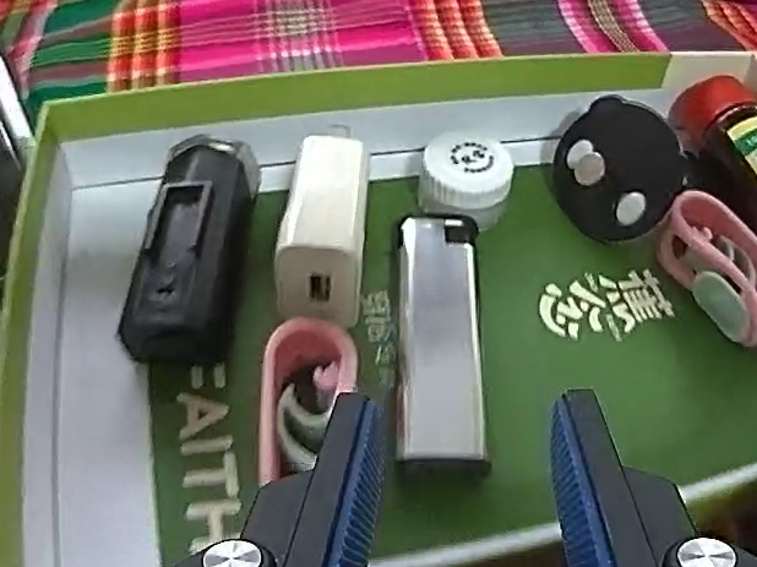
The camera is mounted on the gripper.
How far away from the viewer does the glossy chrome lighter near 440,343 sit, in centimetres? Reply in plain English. The glossy chrome lighter near 440,343 sits 18.6 cm from the camera.
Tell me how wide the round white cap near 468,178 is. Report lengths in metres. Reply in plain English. The breadth of the round white cap near 468,178 is about 0.026 m.
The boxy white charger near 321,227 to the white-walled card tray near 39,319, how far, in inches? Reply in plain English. From the boxy white charger near 321,227 to the white-walled card tray near 39,319 it is 3.0 in.
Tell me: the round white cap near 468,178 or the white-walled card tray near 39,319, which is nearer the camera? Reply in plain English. Of the round white cap near 468,178 and the white-walled card tray near 39,319, the shallower in depth is the white-walled card tray.
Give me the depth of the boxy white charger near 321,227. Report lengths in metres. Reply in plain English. The estimated depth of the boxy white charger near 321,227 from the camera is 0.177 m.
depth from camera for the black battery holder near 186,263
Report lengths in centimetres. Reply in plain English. The distance between the lens and the black battery holder near 186,263 is 17.8 cm.
